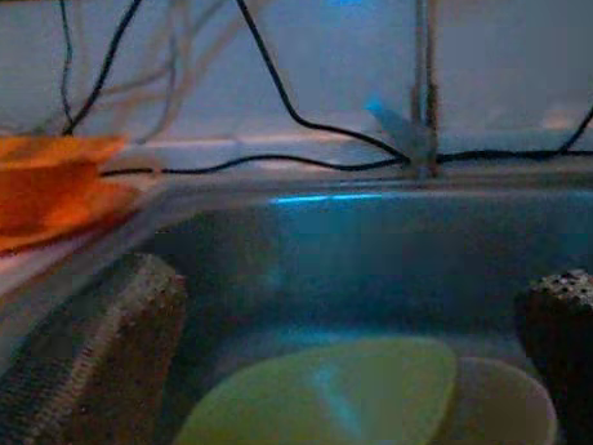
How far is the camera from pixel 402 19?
1.687 feet

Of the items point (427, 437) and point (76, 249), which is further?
point (76, 249)

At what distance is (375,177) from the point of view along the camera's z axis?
53.4 centimetres

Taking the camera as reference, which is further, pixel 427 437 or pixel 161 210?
pixel 161 210

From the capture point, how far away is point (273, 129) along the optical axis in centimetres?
58.0

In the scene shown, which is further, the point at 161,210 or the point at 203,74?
the point at 203,74

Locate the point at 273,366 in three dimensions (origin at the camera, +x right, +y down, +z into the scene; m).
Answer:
(-0.021, 0.134, 0.475)

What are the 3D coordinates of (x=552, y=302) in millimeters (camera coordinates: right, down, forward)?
(44, 14, 86)

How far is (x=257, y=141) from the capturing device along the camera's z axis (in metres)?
0.583

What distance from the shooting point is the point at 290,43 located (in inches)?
21.16

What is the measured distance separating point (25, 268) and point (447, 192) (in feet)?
1.158

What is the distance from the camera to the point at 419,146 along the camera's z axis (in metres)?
0.481

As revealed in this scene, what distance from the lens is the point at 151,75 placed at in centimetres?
56.9

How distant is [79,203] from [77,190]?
0.016 meters

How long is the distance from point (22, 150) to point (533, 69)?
1.696 feet

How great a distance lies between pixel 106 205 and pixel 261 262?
0.488 ft

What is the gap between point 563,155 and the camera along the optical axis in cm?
52.8

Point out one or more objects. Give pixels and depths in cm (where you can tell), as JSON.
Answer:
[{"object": "faucet", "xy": [422, 61], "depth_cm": 48.7}, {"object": "pale bowl", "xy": [493, 422], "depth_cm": 33.8}, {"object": "green plate", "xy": [320, 412]}]
